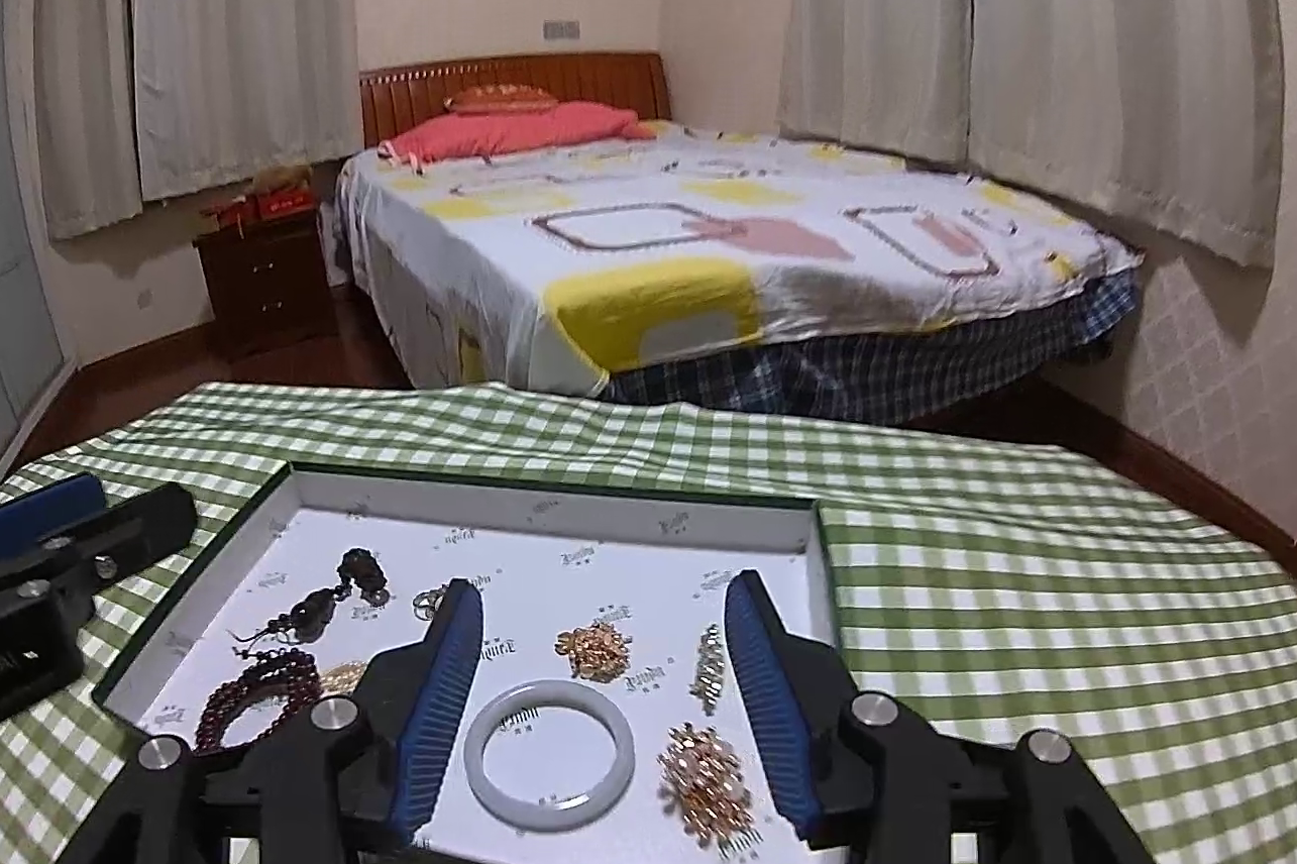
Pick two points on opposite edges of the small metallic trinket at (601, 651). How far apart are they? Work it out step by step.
Real size ≈ 3.5 cm
Edges: (556, 645), (629, 655)
Size in pixels = sqrt((629 - 556)^2 + (655 - 645)^2) = 74 px
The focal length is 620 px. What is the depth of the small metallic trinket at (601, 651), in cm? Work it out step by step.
Distance = focal length * real size / size in pixels = 620 * 3.5 / 74 = 29.3 cm
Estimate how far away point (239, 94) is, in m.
1.783
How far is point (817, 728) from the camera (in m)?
0.075
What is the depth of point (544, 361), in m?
0.544
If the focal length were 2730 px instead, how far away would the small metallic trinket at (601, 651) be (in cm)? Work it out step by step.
Distance = focal length * real size / size in pixels = 2730 * 3.5 / 74 = 129.1 cm
